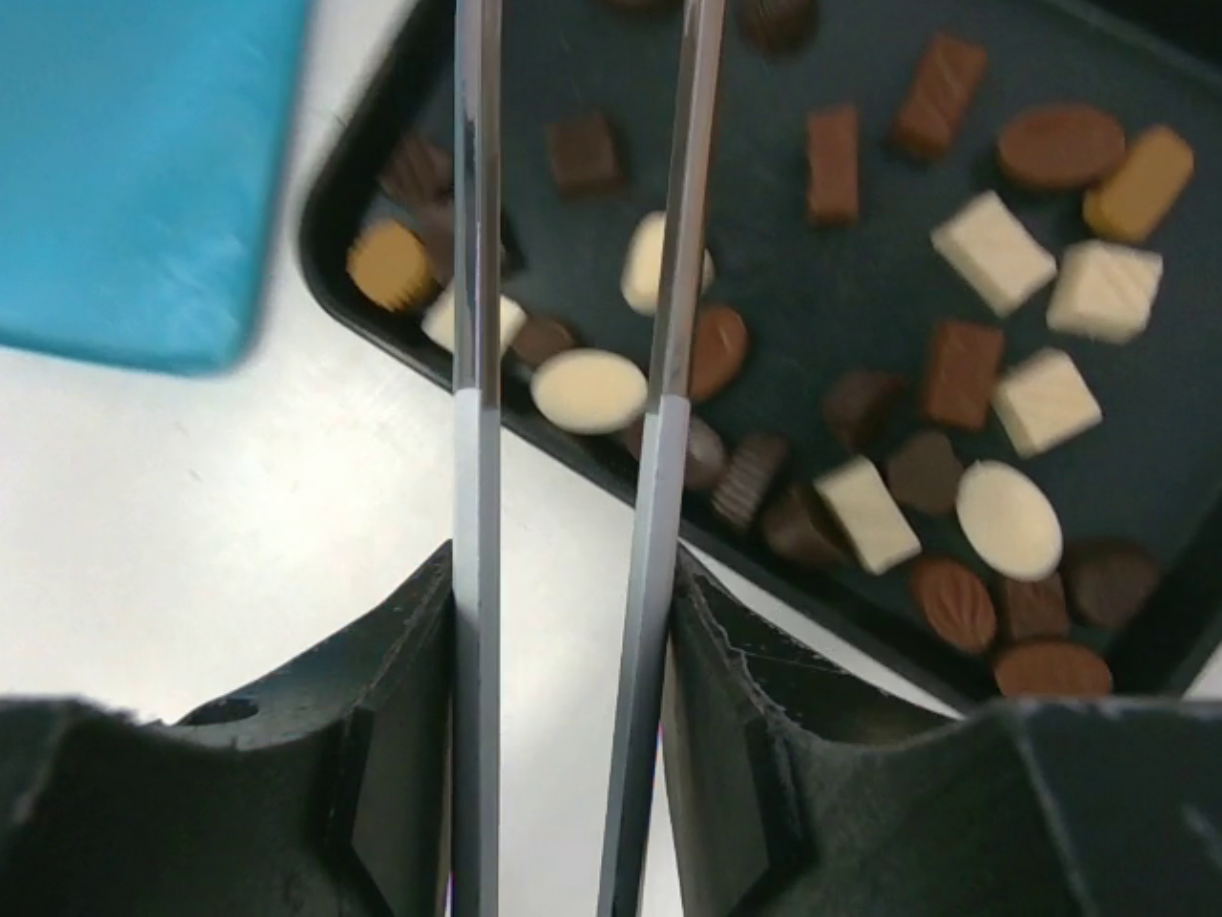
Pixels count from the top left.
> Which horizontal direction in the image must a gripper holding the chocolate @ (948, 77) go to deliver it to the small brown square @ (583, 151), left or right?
Left
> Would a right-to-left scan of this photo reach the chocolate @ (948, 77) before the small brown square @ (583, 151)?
Yes
